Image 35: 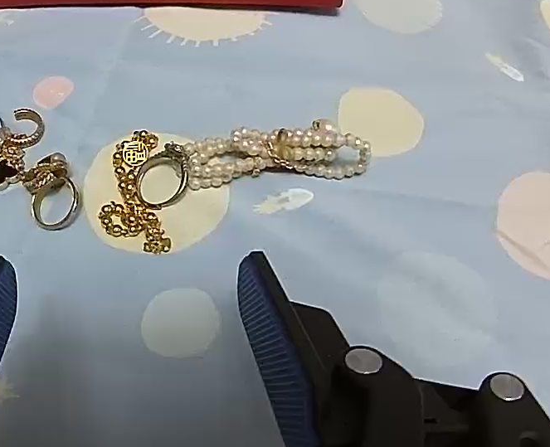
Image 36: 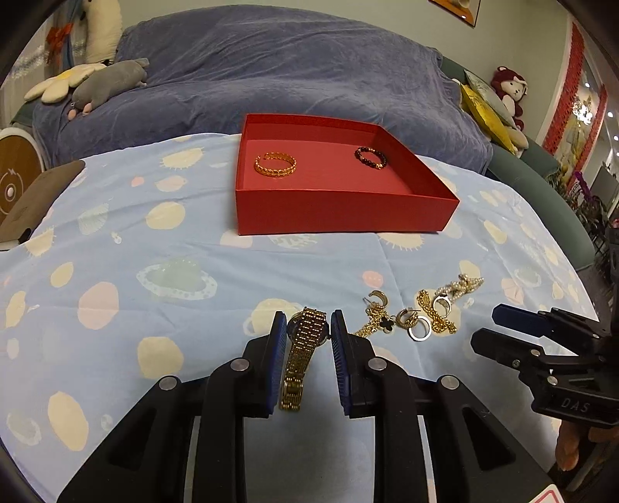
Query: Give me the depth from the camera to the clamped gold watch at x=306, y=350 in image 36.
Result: 0.120 meters
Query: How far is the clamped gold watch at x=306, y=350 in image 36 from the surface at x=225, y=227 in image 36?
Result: 0.147 meters
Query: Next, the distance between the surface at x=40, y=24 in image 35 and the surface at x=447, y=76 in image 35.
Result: 0.195 meters
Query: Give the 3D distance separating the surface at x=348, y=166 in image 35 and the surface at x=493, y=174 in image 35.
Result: 0.059 meters
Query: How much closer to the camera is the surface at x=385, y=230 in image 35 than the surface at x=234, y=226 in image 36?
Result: 0.046 meters
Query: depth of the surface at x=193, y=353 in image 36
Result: 0.136 meters
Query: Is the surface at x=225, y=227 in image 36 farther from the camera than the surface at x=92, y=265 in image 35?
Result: yes
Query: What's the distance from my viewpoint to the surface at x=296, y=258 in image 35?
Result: 0.167 meters
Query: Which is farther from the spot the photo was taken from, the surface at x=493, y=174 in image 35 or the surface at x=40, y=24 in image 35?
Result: the surface at x=40, y=24 in image 35
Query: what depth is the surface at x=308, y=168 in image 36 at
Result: 0.316 meters
